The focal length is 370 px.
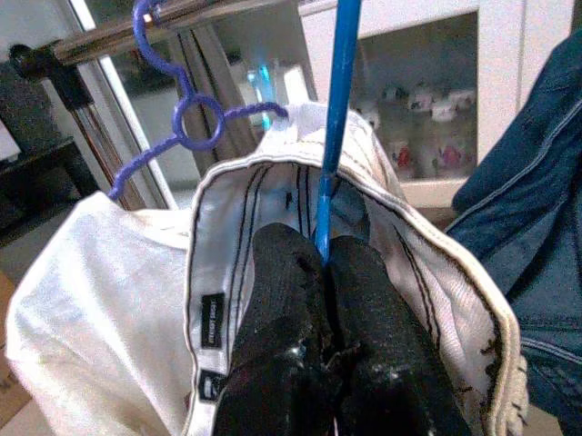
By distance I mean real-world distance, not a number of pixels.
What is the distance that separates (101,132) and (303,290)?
337 mm

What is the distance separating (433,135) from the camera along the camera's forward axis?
2.682ft

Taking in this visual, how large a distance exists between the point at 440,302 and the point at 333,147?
0.045m

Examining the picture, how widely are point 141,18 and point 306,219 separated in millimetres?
190

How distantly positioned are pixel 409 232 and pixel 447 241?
11 millimetres

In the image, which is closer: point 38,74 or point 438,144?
point 38,74

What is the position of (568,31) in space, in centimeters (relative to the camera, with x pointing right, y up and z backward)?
(42.0, 27.5, -55.0)

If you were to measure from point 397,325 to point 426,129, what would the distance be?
837 millimetres

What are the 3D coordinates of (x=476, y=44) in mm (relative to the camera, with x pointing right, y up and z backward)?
(314, 286, -615)

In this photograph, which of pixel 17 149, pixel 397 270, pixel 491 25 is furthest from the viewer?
pixel 17 149

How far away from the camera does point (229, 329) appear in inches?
5.92

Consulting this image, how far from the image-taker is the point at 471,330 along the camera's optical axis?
0.081 meters

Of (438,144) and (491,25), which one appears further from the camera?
(438,144)

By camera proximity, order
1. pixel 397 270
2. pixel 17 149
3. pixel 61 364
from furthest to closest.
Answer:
pixel 17 149, pixel 61 364, pixel 397 270

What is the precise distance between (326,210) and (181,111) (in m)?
0.204

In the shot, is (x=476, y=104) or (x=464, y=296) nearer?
(x=464, y=296)

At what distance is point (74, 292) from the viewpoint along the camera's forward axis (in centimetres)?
23.4

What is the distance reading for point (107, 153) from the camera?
34.5 cm

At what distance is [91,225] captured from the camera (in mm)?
239

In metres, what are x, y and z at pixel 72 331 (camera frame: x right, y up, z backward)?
(-0.141, -0.077, -0.233)

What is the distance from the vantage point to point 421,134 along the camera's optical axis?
2.720 feet

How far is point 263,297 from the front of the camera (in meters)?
0.067

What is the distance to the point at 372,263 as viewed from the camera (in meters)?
0.075
